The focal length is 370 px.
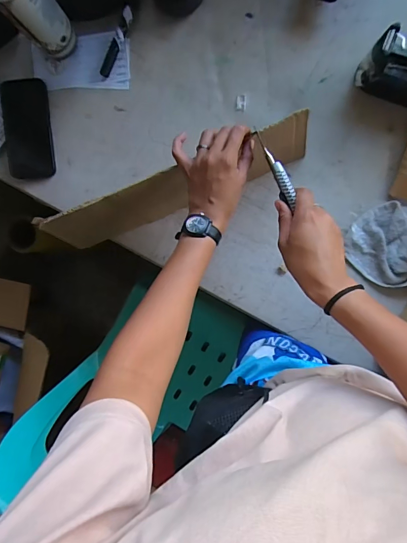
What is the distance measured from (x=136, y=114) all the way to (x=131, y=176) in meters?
0.112

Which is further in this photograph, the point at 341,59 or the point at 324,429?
the point at 341,59

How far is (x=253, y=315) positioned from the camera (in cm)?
63.7

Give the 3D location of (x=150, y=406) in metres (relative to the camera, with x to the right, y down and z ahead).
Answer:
(-0.051, 0.131, 0.357)

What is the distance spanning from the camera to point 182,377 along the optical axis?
978 mm

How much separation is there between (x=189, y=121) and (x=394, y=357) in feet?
1.652

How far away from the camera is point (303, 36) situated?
2.058 feet

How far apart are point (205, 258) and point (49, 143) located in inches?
16.71

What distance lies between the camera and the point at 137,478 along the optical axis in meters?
0.249

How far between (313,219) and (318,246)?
3.3 cm

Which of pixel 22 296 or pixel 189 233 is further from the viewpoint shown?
pixel 22 296

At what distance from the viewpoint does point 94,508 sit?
0.215 meters

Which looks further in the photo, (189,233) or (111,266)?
(111,266)

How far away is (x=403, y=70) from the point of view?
0.570m

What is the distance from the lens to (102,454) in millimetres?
255

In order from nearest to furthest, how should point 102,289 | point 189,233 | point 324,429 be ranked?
point 324,429
point 189,233
point 102,289

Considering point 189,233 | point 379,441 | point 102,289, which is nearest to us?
point 379,441

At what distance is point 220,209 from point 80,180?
32.6 cm

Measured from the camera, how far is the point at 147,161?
2.172ft

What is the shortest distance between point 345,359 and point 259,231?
260mm

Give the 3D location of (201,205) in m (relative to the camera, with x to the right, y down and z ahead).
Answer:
(-0.002, -0.086, 0.482)

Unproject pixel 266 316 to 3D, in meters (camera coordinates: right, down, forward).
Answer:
(0.108, 0.078, 0.635)

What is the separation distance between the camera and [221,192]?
479 millimetres
